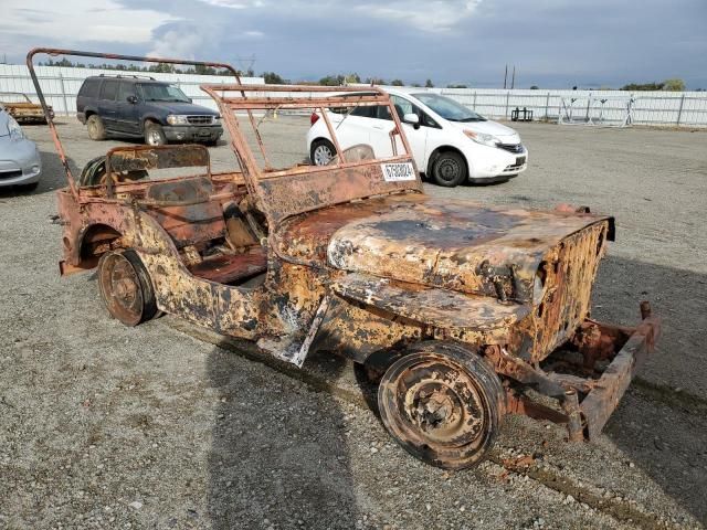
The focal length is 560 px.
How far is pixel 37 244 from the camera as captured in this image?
661 centimetres

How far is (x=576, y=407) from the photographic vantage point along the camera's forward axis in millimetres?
2508

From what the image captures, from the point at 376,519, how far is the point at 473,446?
582 mm

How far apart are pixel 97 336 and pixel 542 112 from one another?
31.3 m

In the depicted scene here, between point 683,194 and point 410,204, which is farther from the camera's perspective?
point 683,194

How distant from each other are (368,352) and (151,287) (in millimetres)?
1942

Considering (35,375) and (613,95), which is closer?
(35,375)

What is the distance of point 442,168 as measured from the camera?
1035 centimetres

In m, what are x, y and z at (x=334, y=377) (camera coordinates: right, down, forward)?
(-0.13, 0.74, 3.73)

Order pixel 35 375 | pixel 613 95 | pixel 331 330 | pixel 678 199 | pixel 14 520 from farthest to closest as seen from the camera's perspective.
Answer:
pixel 613 95 → pixel 678 199 → pixel 35 375 → pixel 331 330 → pixel 14 520

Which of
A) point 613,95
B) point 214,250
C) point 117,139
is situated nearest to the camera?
point 214,250

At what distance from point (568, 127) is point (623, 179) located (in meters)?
16.2

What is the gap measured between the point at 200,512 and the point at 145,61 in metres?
3.40

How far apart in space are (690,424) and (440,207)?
194cm

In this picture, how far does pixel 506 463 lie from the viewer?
2.91 meters

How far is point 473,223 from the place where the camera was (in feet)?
10.7

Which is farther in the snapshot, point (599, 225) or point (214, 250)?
point (214, 250)

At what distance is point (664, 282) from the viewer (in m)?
5.48

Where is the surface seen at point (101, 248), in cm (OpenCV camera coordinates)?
(-215, -14, 478)

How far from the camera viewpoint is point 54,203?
8719mm

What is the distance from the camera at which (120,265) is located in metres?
4.32

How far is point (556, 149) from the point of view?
677 inches

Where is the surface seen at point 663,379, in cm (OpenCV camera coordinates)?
(204, 75, 370)
